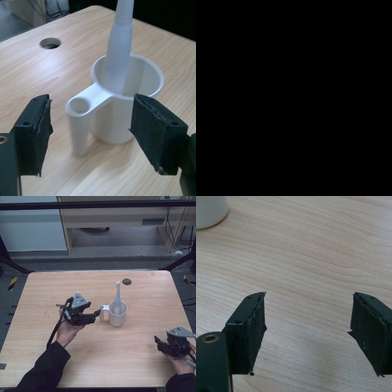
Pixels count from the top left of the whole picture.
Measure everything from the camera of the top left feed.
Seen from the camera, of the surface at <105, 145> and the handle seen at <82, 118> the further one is the surface at <105, 145>.
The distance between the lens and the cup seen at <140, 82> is 24 centimetres.
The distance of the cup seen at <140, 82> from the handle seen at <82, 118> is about 10 centimetres.
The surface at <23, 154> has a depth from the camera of 7 centimetres.
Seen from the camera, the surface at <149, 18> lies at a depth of 83 centimetres.
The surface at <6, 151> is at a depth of 6 centimetres.
